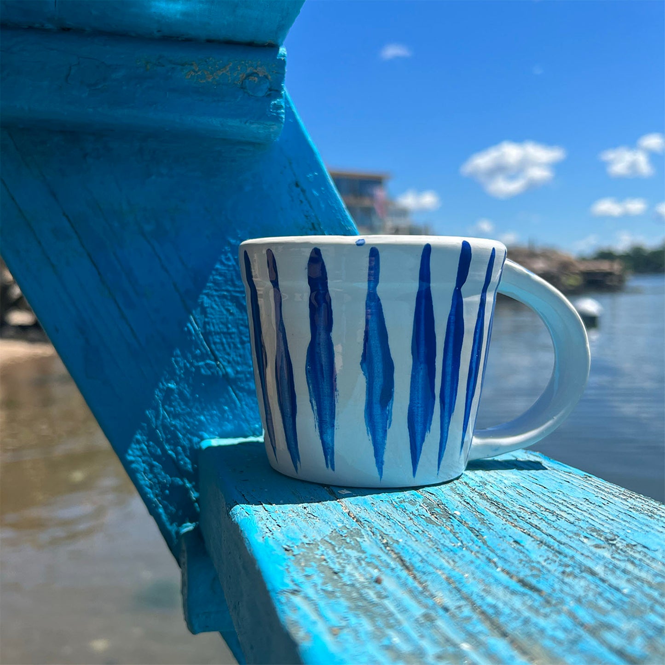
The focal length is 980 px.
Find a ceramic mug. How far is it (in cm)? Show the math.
Pixel: (391, 355)
Edge pixels: (252, 347), (588, 366)
Span in the image = sqrt((588 - 252)^2 + (366 - 347)^2) = 337 px
Real span: about 11.8 cm
Distance from the camera = focal length * real span / span in the image = 980 * 11.8 / 337 = 34.3 cm
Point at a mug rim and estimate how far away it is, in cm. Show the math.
Pixel: (373, 239)
Edge pixels: (240, 243), (505, 247)
Span in the image = sqrt((505 - 240)^2 + (247 - 243)^2) = 265 px
Real span: about 9.0 cm
Distance from the camera = focal length * real span / span in the image = 980 * 9.0 / 265 = 33.3 cm
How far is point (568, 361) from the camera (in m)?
0.382
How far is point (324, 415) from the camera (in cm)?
34.4
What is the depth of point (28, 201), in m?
0.404
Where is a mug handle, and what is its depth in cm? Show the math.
Pixel: (560, 373)
Edge pixels: (524, 447), (554, 289)
Span in the image = sqrt((554 - 524)^2 + (447 - 289)^2) = 161 px
Real span: about 6.2 cm
Distance from the camera = focal length * real span / span in the image = 980 * 6.2 / 161 = 37.7 cm
